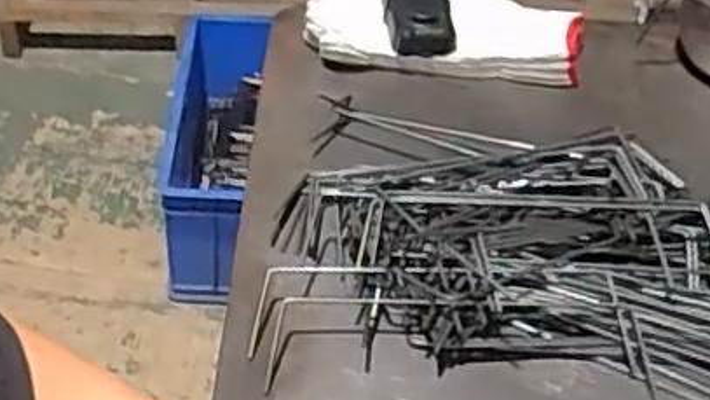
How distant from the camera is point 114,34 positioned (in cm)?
213.1

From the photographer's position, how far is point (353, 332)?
0.579 metres

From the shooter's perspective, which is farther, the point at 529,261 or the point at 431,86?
the point at 431,86

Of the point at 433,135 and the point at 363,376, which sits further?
the point at 433,135

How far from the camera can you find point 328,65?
80.9 cm

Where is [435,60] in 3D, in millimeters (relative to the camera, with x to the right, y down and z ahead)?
(62, -110, 796)

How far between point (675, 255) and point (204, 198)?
936 millimetres

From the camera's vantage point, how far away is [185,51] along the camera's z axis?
190.9cm

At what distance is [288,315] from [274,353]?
1.02 inches

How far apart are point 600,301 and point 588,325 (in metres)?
0.018

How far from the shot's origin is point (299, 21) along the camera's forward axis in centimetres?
82.3

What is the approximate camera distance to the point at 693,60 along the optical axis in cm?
82.1

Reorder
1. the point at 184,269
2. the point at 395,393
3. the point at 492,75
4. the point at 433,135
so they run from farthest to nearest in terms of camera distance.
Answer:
the point at 184,269
the point at 492,75
the point at 433,135
the point at 395,393

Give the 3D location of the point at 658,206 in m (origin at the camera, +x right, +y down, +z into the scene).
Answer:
(0.184, 0.005, 0.632)

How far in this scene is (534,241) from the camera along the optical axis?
2.001 ft

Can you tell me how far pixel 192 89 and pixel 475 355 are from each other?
1381 millimetres

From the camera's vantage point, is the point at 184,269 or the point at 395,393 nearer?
the point at 395,393

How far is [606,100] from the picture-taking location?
799 mm

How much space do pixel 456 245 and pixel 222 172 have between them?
3.915ft

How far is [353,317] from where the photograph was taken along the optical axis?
22.92 inches

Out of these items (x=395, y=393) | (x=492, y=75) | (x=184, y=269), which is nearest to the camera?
(x=395, y=393)

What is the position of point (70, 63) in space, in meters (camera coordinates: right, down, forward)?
(-0.622, -0.300, 2.125)

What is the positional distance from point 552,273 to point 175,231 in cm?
95.7
